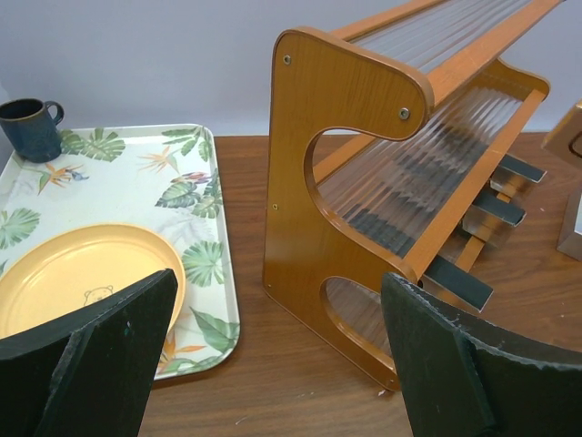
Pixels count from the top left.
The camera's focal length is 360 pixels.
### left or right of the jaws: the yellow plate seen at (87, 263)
Left, judging by the image.

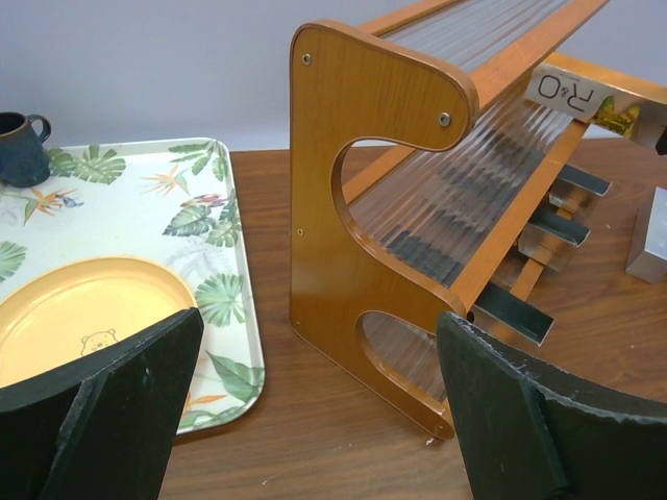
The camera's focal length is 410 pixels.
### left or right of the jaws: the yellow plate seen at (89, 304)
Left, judging by the image.

